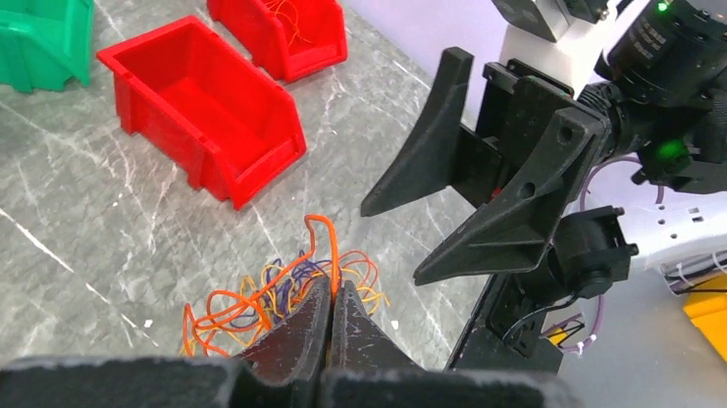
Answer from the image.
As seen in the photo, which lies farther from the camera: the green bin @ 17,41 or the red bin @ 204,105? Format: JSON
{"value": "red bin"}

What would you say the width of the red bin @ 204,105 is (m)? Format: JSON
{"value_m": 0.129}

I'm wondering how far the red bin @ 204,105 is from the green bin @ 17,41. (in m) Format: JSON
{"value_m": 0.176}

